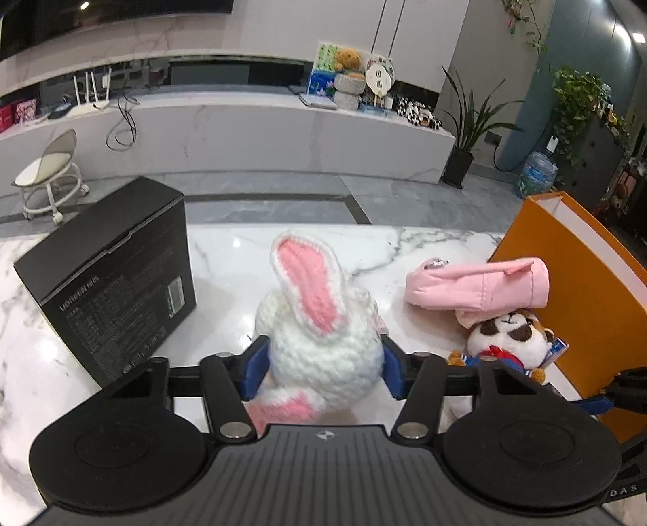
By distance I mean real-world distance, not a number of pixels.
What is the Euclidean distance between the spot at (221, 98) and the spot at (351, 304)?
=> 127.4 centimetres
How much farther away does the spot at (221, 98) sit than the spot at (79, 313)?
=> 96.4 centimetres
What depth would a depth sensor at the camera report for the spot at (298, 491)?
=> 4.4 centimetres
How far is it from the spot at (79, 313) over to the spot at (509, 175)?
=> 268.7 centimetres
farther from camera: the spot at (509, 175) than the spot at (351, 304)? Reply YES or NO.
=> YES
